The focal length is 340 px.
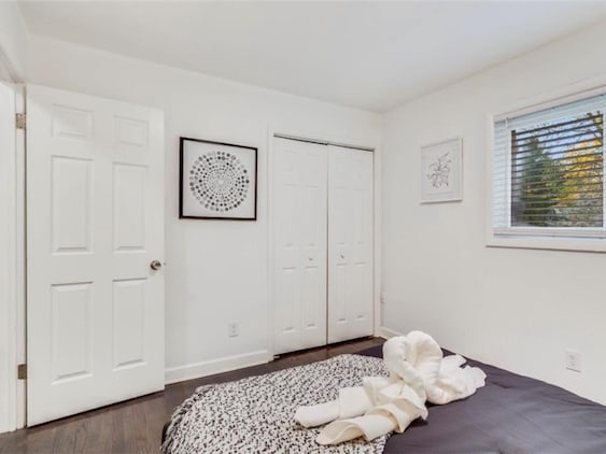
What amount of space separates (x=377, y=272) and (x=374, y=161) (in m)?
1.15

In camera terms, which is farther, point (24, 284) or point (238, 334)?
point (238, 334)

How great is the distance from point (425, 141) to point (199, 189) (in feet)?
6.52

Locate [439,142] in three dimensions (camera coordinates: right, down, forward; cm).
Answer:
(117, -72, 286)

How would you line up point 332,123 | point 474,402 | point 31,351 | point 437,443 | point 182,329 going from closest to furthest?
point 437,443, point 474,402, point 31,351, point 182,329, point 332,123

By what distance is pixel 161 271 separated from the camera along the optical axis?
93.4 inches

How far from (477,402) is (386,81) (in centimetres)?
235

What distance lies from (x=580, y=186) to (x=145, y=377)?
9.97ft

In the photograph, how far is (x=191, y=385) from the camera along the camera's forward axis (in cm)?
248

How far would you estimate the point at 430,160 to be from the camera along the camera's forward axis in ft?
9.66

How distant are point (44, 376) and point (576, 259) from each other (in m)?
3.22

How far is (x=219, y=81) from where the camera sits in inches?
106

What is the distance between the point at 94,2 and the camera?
182 cm

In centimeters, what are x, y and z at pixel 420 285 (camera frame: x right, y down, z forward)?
(107, 53, 304)

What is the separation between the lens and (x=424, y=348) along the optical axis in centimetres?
136

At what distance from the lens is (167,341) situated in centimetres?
251

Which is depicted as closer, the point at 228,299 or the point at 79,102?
the point at 79,102

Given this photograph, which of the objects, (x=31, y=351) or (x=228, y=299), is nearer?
(x=31, y=351)

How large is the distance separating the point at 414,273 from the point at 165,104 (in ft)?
8.27

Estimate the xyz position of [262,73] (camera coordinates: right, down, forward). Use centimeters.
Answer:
(-31, -118, 261)

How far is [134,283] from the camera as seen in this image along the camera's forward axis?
7.48ft

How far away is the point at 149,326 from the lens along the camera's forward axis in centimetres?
232

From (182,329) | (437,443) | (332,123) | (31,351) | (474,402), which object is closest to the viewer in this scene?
(437,443)
